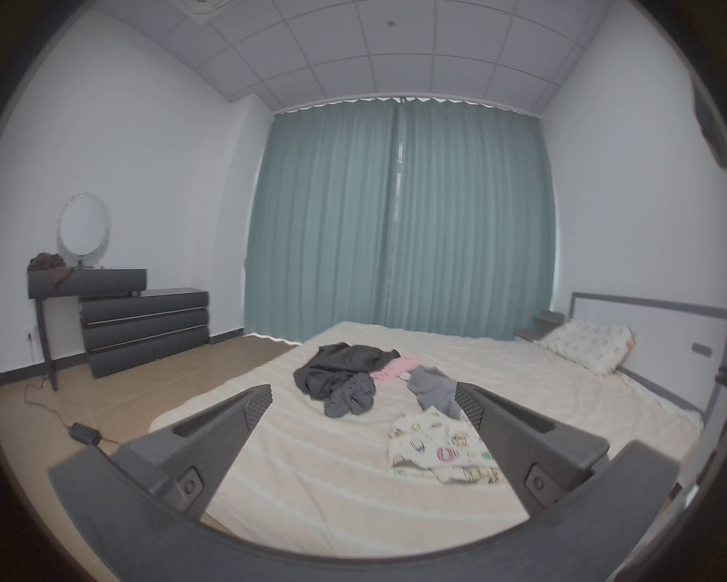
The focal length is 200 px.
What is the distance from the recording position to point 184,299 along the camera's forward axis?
141.9 centimetres

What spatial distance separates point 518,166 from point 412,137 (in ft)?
3.74

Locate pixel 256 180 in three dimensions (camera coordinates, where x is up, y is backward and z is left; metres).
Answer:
(1.334, -2.001, 1.270)

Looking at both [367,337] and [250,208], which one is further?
[250,208]

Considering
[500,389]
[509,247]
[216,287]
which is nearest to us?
[500,389]

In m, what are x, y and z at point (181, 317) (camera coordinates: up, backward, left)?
(-0.240, -1.393, 1.652)

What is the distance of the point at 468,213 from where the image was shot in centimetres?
162.0

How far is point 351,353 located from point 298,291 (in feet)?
4.65

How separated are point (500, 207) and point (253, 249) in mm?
2630

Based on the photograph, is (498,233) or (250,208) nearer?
(498,233)

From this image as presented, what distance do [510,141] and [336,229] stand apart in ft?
6.98

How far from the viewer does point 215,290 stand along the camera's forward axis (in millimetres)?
1738

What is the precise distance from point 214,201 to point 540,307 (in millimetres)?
3491

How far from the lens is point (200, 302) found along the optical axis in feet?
5.25

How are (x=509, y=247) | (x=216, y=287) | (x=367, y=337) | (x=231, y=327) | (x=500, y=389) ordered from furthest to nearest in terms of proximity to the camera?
(x=231, y=327)
(x=216, y=287)
(x=509, y=247)
(x=367, y=337)
(x=500, y=389)

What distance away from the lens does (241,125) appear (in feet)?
5.04

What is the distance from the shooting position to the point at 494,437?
0.06m

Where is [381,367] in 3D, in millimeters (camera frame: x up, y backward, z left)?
(-306, -756, -75)

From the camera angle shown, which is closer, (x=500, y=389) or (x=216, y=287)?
(x=500, y=389)

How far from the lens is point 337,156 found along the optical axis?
72.09 inches

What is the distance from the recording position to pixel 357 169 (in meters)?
1.80

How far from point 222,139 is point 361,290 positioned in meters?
2.28

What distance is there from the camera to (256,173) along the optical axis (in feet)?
6.46
